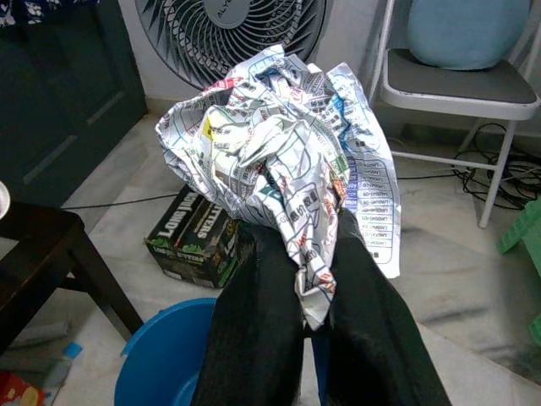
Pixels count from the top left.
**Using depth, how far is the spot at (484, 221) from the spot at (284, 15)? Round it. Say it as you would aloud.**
Thirty-five inches

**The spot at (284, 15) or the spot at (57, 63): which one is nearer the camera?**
The spot at (284, 15)

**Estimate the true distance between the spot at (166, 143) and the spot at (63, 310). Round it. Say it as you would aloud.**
Thirty-nine inches

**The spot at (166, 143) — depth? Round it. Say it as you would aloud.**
Four inches

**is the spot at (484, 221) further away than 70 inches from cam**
No

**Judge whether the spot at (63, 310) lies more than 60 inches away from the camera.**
No

